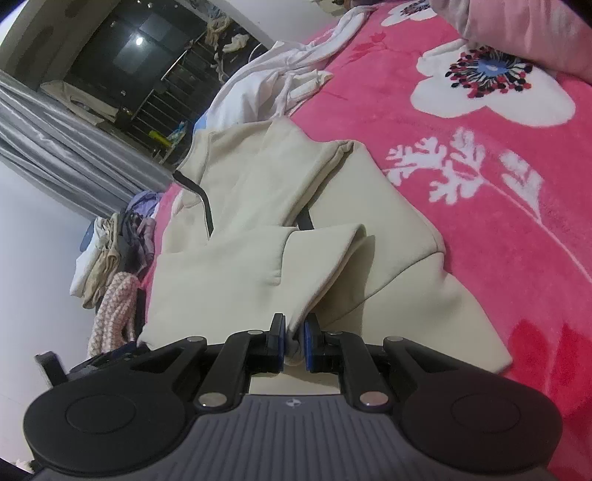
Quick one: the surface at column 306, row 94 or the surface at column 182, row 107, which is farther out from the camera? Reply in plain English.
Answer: My answer is the surface at column 182, row 107.
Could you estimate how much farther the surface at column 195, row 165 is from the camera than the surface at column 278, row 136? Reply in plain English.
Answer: About 7.5 centimetres further away.
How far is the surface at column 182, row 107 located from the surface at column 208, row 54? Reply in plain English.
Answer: Around 71.5 centimetres.
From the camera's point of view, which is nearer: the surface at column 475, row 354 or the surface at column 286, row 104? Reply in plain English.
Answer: The surface at column 475, row 354 is the nearer one.
